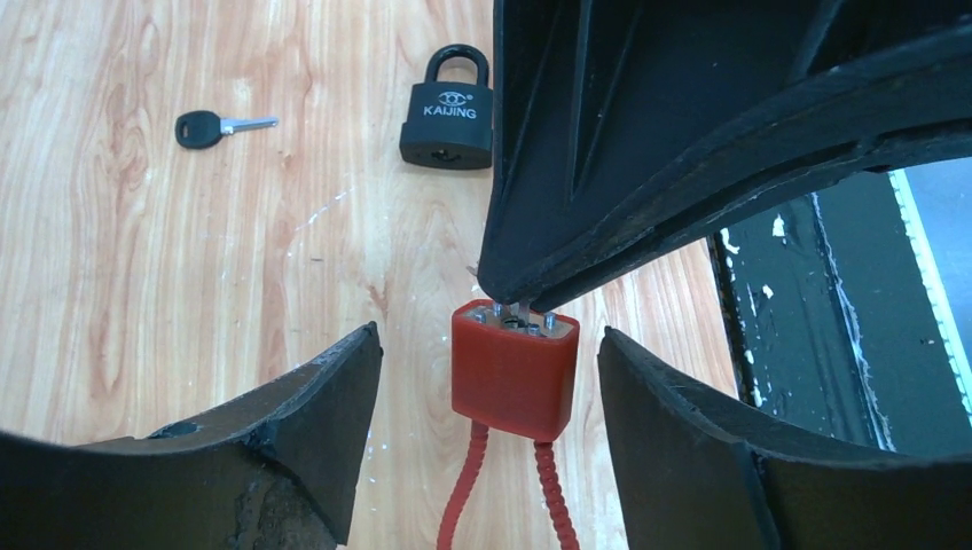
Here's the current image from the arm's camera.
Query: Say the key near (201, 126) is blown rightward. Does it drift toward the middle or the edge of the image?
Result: the middle
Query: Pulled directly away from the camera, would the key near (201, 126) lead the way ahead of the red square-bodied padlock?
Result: yes
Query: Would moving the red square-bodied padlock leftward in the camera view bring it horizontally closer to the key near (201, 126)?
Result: yes
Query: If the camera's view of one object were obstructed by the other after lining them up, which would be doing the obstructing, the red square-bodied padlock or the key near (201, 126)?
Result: the red square-bodied padlock
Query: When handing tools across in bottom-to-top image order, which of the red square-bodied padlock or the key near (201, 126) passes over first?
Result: the red square-bodied padlock
